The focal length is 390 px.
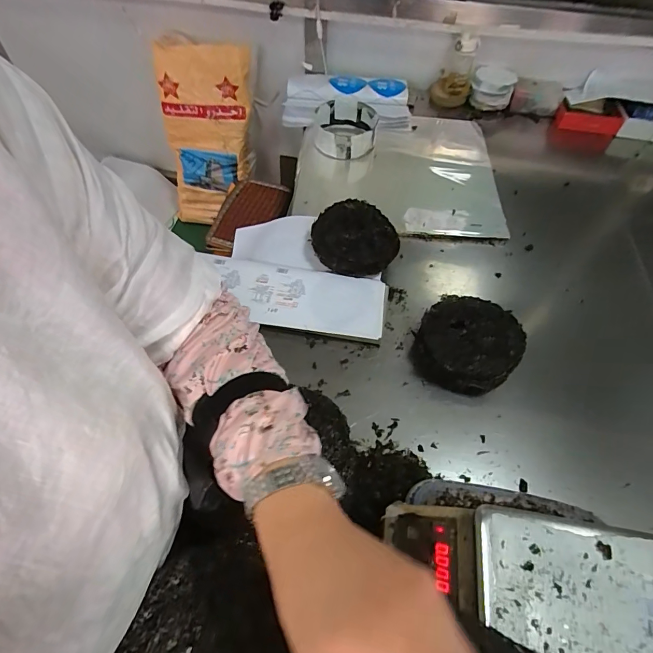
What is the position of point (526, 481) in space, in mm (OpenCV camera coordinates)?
(387, 300, 755)

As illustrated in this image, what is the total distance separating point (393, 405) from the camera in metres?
0.835

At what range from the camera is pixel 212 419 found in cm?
29.8

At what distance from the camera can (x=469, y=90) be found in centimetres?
140.1

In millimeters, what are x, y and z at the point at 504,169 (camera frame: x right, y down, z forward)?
(814, -717, 1788)

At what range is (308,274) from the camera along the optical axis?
967 millimetres

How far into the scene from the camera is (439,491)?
23.18 inches

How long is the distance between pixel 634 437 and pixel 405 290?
0.597 m

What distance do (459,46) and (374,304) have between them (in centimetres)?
100.2

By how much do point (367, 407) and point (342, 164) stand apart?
2.611ft

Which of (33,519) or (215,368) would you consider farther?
(215,368)

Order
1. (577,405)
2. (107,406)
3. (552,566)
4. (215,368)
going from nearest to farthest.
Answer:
(107,406), (215,368), (552,566), (577,405)

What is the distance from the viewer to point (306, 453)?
0.266 meters

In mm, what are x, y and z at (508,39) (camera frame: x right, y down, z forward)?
(593, -937, 1277)

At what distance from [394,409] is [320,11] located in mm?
1281

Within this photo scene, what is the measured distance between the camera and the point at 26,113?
19.6 centimetres

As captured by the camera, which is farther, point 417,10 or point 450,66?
point 450,66

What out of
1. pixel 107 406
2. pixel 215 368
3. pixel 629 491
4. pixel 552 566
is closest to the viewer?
pixel 107 406

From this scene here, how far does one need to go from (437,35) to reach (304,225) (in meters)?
0.850

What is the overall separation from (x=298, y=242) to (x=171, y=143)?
996mm

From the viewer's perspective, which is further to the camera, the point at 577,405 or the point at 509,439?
the point at 577,405

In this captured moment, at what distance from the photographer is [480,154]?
1.461m

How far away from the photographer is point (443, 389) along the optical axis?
2.845 feet
